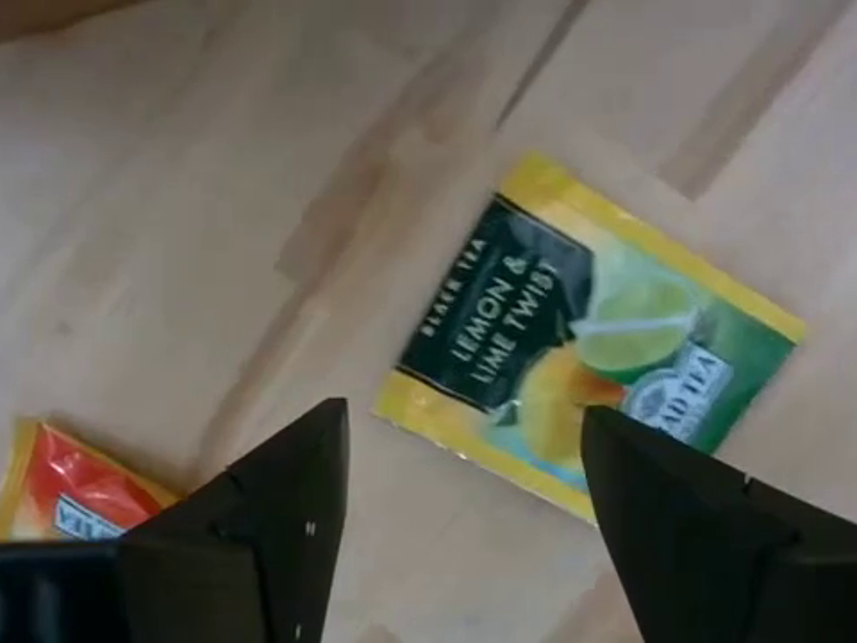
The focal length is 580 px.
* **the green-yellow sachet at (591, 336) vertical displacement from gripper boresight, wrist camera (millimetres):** up 9
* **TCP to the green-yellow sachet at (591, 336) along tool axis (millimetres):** 25
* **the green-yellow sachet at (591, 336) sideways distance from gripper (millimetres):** right 28
